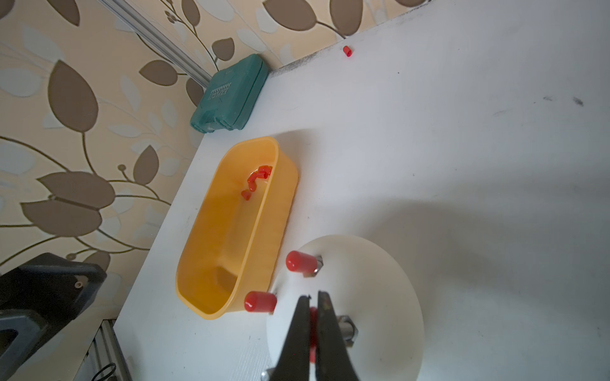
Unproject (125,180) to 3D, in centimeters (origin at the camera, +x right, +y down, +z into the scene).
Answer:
(-52.5, -1.7, 60.4)

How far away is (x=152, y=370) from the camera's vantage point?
39.3 cm

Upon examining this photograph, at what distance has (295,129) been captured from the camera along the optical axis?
41.8cm

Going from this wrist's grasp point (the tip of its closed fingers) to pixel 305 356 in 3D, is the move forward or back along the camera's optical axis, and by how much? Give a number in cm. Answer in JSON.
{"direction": "back", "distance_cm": 3.1}

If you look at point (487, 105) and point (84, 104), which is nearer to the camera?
point (487, 105)

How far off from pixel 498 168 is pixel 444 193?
4.9 cm

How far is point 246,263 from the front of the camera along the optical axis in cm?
26.1

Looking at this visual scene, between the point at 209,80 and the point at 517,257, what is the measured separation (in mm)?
859

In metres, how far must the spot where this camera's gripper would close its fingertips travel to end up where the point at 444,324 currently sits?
0.155

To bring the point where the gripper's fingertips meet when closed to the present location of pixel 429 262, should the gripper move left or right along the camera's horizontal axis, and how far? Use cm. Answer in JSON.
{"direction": "right", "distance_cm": 11.4}

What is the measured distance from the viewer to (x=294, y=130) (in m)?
0.417

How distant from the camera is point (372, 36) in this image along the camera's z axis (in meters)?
0.387

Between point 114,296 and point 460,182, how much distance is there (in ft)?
2.835

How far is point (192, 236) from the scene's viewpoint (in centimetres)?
36.1

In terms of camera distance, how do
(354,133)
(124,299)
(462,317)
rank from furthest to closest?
(124,299) → (354,133) → (462,317)

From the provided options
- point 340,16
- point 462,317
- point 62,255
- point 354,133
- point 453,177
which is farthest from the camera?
point 62,255

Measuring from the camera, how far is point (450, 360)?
0.171 meters

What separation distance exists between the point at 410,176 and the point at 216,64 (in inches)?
26.23

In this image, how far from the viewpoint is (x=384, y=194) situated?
0.845ft

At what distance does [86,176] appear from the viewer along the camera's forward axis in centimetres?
54.6

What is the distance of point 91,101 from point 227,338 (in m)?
0.642

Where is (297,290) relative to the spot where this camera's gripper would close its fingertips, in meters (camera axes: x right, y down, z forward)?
(-0.009, 0.014, 0.046)

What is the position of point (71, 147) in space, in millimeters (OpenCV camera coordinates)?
(-587, -90, 522)

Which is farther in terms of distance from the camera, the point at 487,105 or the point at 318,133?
the point at 318,133

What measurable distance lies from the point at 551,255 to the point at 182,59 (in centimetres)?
87.8

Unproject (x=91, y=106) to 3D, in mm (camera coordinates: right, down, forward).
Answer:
(-559, -190, 544)

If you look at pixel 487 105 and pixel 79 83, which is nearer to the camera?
pixel 487 105
